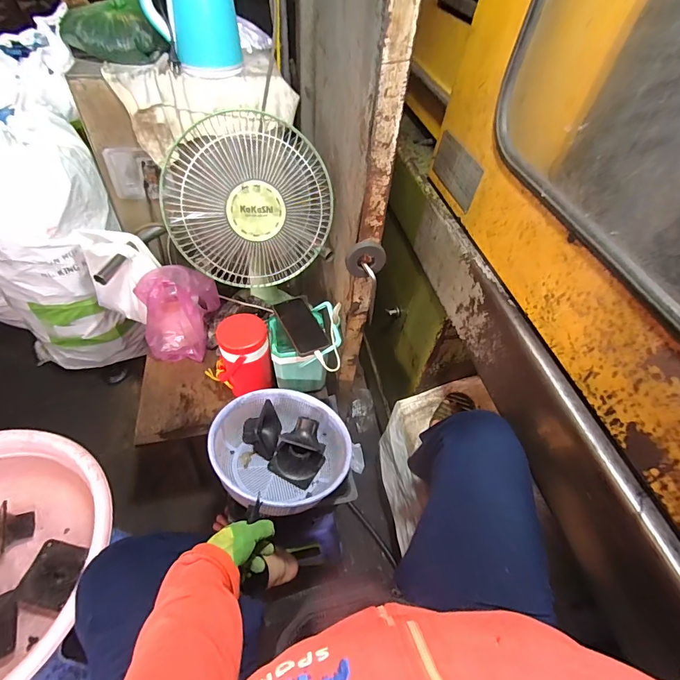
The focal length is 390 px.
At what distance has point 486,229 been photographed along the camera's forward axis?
0.683 m

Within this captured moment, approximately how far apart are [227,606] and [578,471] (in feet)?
1.529

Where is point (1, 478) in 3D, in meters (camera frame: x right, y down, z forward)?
(-0.636, 0.260, 0.729)

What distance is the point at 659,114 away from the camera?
0.396m

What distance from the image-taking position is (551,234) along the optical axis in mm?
545

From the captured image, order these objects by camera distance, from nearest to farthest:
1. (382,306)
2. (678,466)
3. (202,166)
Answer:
(678,466) < (202,166) < (382,306)

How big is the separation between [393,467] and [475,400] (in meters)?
0.289

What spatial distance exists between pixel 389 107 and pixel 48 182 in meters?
0.865

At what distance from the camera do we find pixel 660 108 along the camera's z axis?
0.394 m

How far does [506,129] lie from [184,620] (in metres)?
0.787

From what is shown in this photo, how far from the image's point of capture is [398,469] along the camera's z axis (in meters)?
1.036

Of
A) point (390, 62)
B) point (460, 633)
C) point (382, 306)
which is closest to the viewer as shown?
point (460, 633)

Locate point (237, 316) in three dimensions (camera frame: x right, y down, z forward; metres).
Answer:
(-0.210, -0.049, 0.795)

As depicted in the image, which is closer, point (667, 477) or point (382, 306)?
point (667, 477)

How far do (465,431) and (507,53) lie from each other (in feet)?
1.903

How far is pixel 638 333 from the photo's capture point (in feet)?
1.417

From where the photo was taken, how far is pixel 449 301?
0.804 metres

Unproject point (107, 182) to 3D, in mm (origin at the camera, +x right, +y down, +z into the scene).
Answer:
(-639, -431, 1064)

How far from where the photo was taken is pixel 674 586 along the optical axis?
40.0 cm

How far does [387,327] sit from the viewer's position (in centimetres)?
123.9

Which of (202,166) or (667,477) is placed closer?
(667,477)

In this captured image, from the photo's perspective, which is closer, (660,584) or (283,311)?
(660,584)

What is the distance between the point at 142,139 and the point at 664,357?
1.144 m
